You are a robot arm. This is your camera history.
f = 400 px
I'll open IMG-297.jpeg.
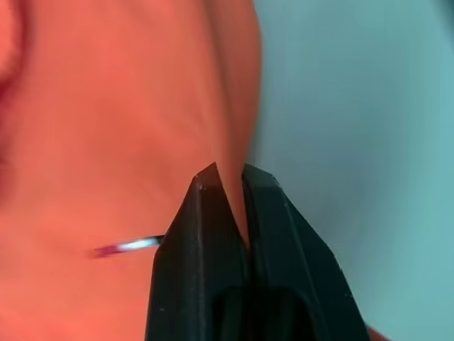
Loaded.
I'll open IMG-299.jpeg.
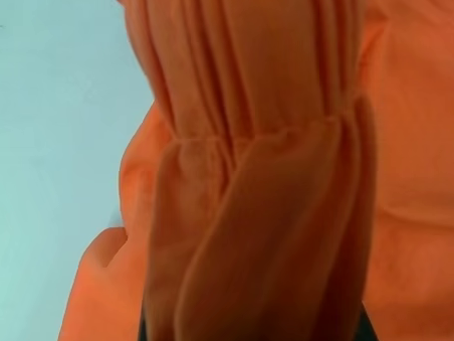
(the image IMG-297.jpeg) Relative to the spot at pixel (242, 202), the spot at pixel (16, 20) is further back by 82 mm.
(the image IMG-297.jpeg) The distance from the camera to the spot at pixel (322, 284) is 64 mm.
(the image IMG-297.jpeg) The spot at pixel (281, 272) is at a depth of 64 mm.
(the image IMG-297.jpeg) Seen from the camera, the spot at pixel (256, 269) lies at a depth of 65 mm.
